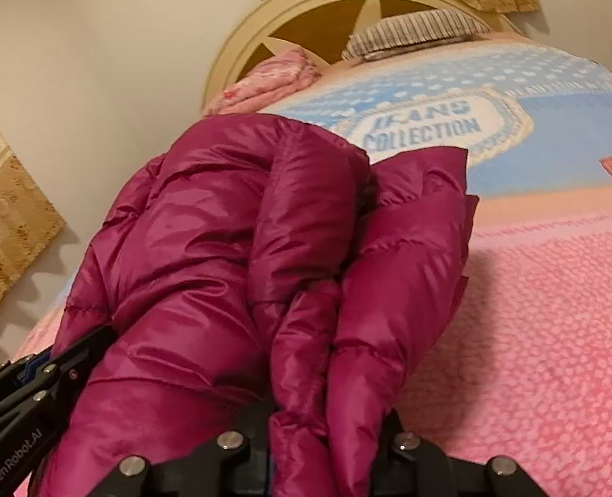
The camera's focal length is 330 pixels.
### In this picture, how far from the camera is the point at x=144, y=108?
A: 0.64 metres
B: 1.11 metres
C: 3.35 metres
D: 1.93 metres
D

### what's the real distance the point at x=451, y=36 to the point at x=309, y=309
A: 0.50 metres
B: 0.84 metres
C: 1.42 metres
C

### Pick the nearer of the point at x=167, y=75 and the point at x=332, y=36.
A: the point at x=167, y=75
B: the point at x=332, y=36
B

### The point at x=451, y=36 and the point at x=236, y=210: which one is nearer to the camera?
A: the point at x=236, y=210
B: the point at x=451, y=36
A

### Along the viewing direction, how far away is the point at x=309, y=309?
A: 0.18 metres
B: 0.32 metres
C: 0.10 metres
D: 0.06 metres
C

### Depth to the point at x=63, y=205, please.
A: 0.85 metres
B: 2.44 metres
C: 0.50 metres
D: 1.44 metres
D

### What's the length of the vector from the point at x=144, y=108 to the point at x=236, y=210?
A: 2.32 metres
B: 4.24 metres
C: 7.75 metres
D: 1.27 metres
A

